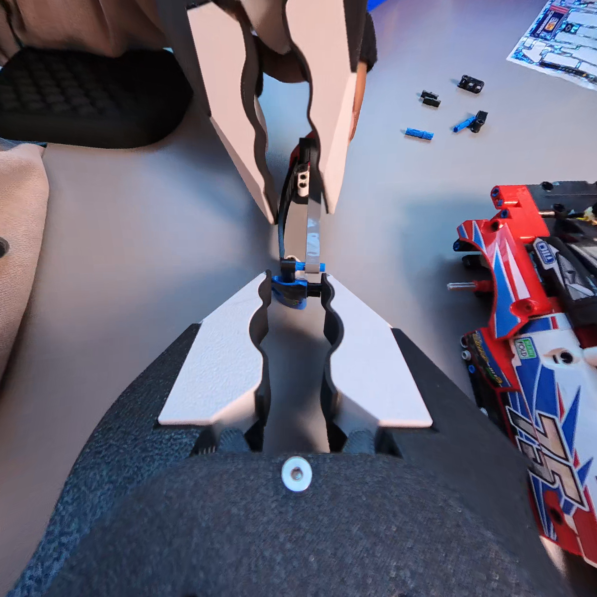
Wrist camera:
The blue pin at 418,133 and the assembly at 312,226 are 16.8 centimeters apart.
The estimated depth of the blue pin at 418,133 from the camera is 22.5 centimeters.
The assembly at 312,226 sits 14.3 centimeters from the camera.
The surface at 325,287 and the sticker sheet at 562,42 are 43.6 centimeters apart.
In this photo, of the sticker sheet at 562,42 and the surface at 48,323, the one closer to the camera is the surface at 48,323.
